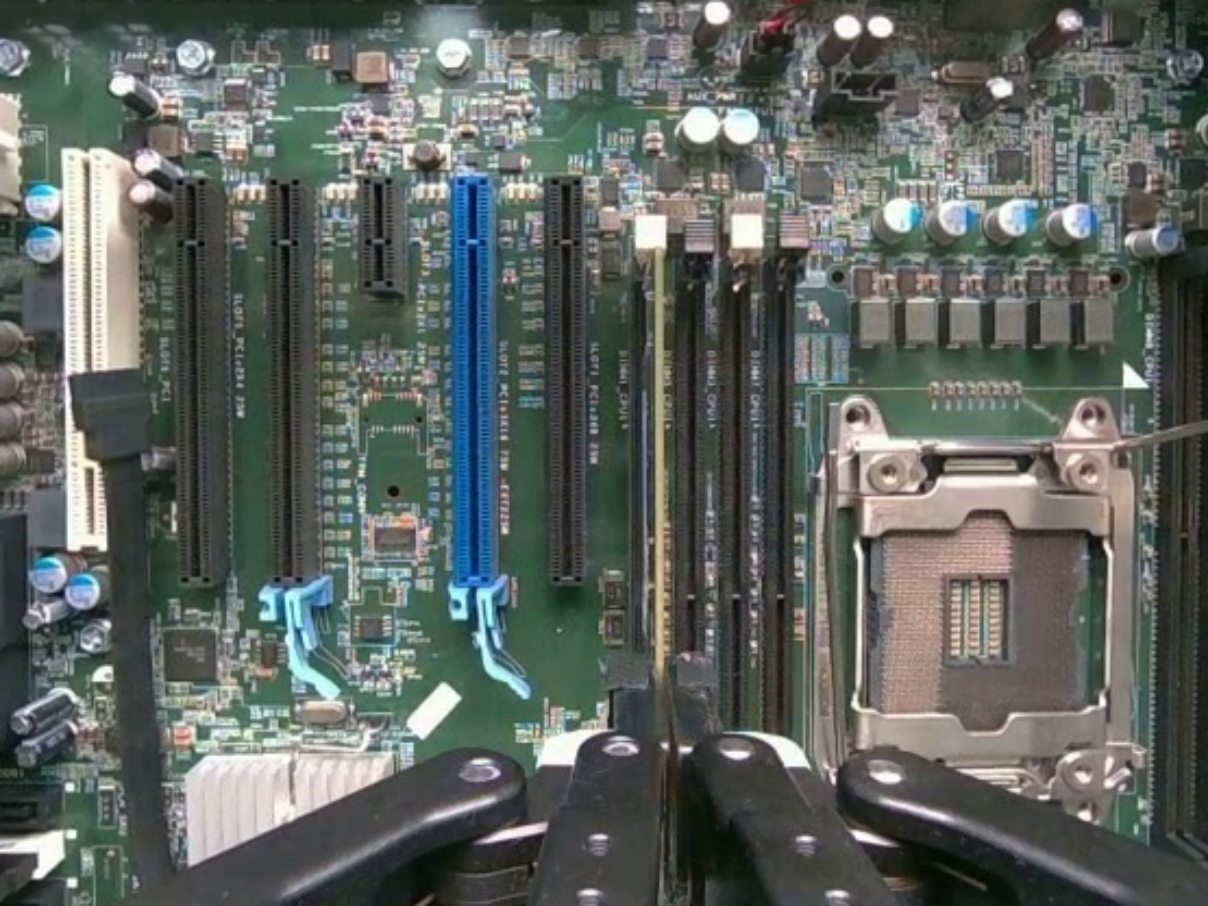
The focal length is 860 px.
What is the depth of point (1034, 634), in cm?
19.9
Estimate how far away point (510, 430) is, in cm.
19.8
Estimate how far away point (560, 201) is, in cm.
19.0
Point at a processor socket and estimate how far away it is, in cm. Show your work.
Pixel: (989, 589)
Edge pixels: (826, 607), (1135, 607)
Span in the image = 1135 − 826 = 309 px
True span ≈ 7.5 cm
Distance from the camera = focal length × true span / span in the image = 860 × 7.5 / 309 = 20.9 cm
